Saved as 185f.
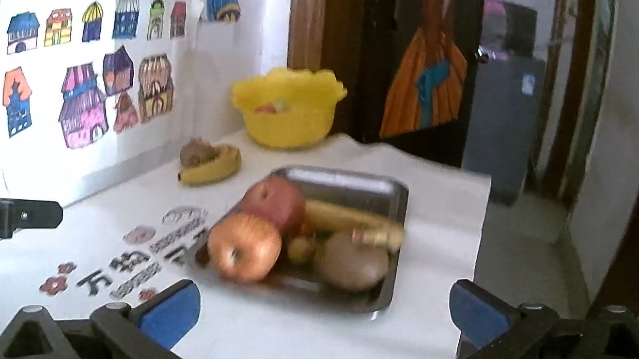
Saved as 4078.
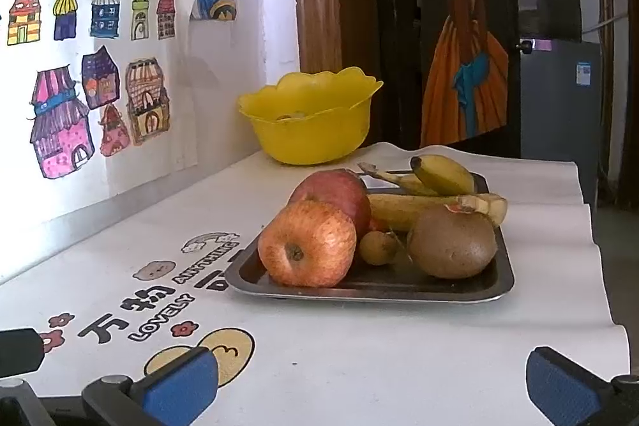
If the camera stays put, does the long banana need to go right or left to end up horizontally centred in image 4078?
left
